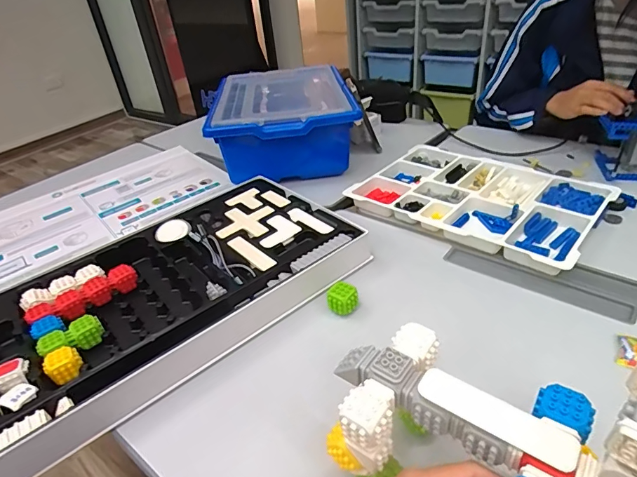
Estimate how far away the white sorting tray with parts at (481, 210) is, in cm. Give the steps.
Edge pixels: (348, 187), (584, 240)
Real size ≈ 42.6 cm
Size in pixels = √((584 - 348)² + (240 - 187)²) = 242 px
Focal length ≈ 430 px
Depth = focal length · real size / size in pixels = 430 · 42.6 / 242 = 75.7 cm
